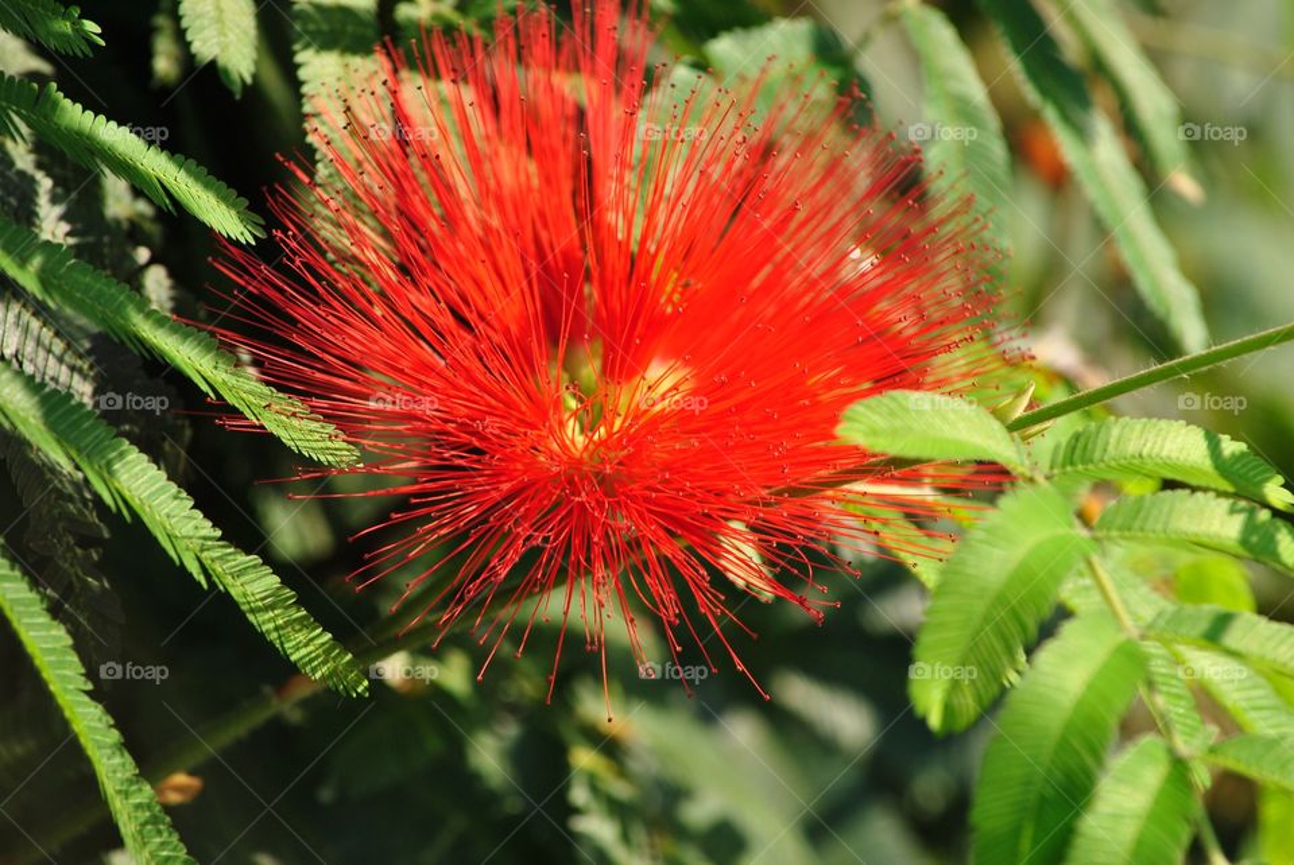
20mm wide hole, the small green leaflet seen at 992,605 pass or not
Yes.
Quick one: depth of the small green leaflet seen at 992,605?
About 164mm.
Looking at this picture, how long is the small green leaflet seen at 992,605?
About 24mm.
